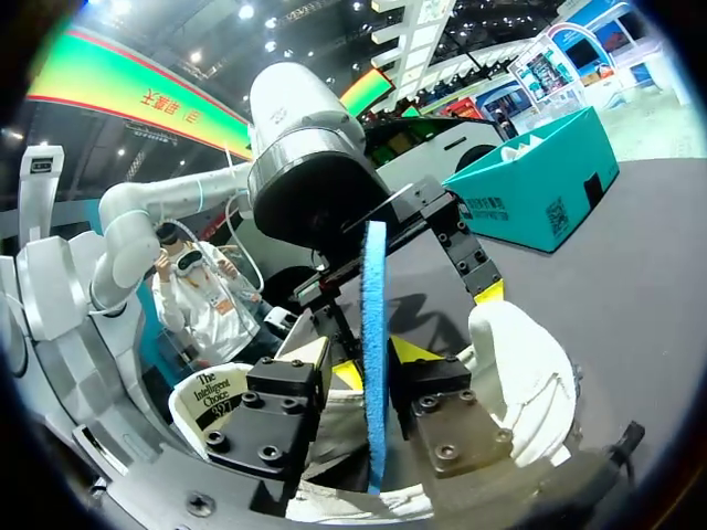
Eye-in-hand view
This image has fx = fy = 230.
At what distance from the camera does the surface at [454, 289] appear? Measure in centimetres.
36.4 centimetres.
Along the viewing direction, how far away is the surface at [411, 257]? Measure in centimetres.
68.7 centimetres.
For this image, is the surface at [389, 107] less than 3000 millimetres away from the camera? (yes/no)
No.
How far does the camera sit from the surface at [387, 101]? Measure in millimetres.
6113 millimetres.
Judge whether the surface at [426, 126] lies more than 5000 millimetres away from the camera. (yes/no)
No.
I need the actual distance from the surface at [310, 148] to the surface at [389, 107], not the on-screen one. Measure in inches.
298.3 inches.
